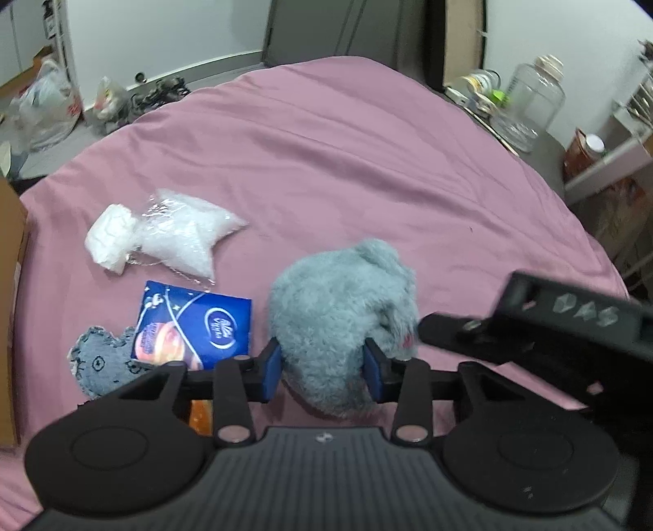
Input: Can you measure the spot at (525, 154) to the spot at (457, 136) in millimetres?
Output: 260 mm
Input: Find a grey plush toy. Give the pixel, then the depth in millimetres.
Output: (343, 315), 133 mm
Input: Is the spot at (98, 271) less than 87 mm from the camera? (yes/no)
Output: No
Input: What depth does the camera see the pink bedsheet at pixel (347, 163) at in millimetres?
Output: 268 mm
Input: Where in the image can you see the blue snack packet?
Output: (196, 327)
